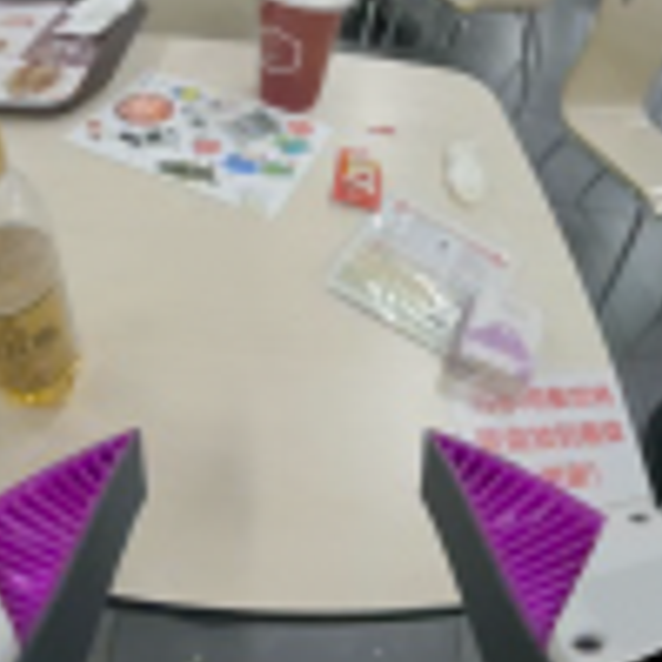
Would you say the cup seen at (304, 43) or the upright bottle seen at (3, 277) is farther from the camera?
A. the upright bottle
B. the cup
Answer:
B. the cup
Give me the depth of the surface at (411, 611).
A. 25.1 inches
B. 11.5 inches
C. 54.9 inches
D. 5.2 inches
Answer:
B. 11.5 inches
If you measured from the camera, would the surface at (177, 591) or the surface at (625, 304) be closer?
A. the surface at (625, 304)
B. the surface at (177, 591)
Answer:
B. the surface at (177, 591)
